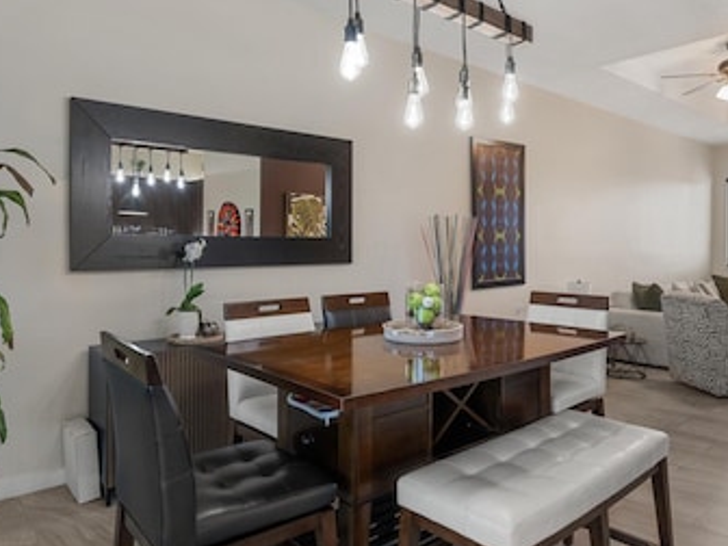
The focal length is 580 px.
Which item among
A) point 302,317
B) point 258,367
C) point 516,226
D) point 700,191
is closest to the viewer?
point 258,367

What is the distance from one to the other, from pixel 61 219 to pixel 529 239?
4170mm

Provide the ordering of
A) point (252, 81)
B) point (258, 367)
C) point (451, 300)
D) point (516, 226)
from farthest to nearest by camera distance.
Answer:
point (516, 226) → point (451, 300) → point (252, 81) → point (258, 367)

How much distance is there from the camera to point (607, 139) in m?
6.62

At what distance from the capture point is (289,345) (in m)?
2.33

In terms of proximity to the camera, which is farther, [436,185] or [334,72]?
[436,185]

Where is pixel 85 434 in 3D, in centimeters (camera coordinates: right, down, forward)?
(-134, 77, 288)

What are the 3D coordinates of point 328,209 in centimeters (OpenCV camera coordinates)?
(-24, -46, 404)

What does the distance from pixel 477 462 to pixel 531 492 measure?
0.24 meters

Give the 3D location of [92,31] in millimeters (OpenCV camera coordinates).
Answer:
(-1417, -1274, 3033)

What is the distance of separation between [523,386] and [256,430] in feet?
3.69

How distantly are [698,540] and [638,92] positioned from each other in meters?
4.77

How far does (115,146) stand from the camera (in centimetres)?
312

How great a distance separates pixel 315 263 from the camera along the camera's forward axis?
398cm

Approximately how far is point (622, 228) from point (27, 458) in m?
6.41

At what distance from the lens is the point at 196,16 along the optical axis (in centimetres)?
337

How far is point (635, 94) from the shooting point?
5.93 metres

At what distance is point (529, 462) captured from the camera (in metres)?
1.77

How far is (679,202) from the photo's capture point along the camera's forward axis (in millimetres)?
8019

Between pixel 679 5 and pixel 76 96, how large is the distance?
3720mm

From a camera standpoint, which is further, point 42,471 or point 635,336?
point 635,336

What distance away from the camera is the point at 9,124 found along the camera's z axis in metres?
2.83
